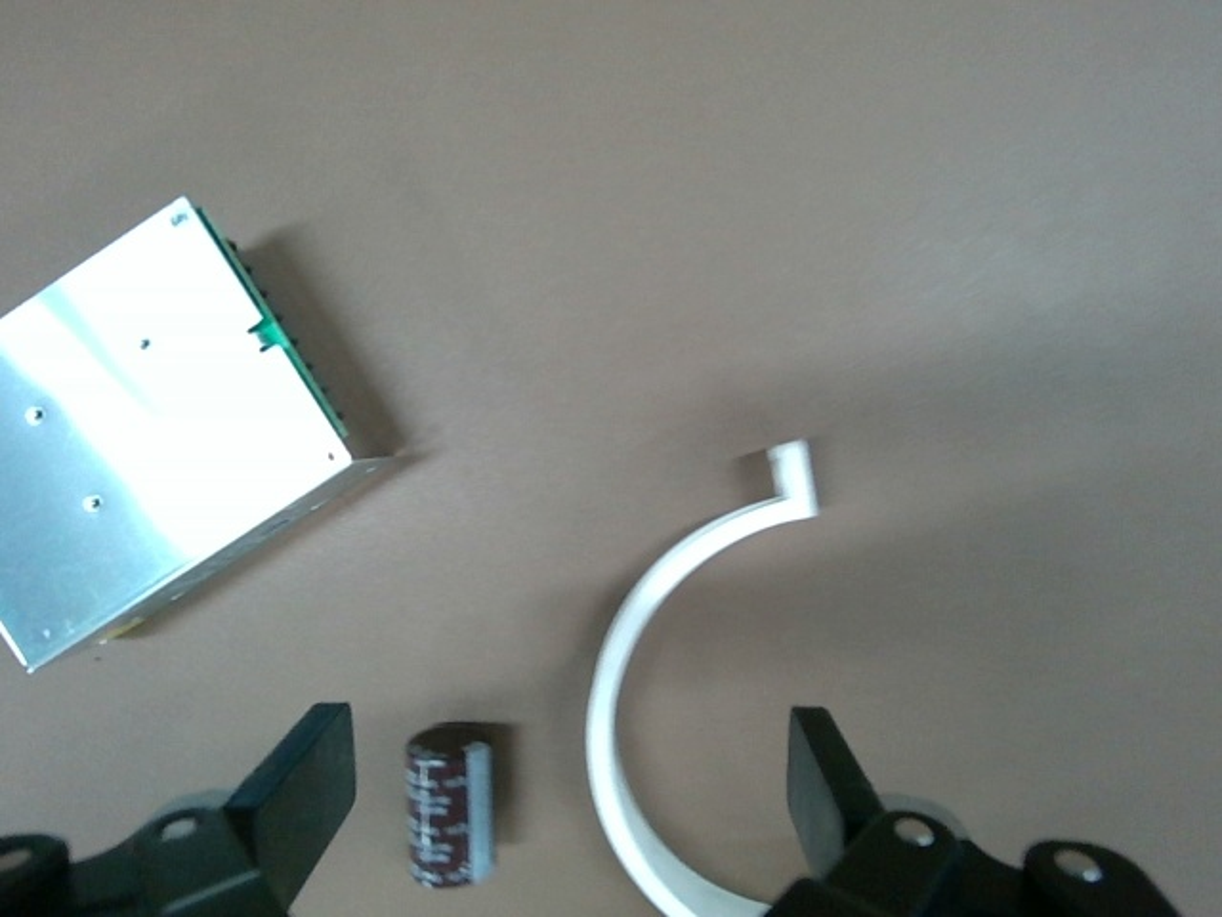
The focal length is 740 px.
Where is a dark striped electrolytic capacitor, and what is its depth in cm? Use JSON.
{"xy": [451, 753], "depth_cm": 24.8}
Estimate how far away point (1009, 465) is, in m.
0.262
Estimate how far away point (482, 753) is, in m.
0.251
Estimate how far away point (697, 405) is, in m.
0.264
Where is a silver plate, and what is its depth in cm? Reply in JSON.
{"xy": [172, 434], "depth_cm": 23.3}
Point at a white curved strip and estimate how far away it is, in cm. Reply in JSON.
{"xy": [739, 524], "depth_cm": 24.1}
